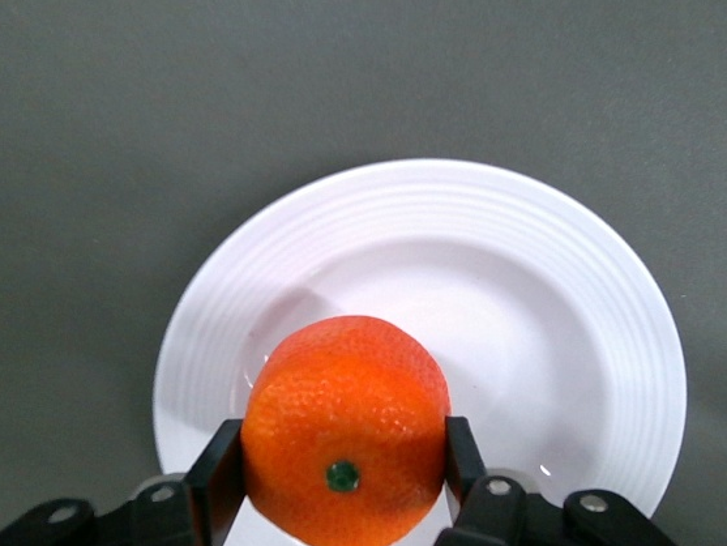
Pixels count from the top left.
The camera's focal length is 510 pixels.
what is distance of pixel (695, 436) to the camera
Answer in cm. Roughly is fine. 25 centimetres
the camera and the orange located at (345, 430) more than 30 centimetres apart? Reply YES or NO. NO
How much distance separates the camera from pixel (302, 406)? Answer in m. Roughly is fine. 0.14 metres
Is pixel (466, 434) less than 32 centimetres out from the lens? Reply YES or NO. YES
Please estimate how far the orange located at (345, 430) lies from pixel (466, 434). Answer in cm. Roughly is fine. 4 centimetres
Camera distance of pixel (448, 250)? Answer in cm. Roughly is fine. 21 centimetres
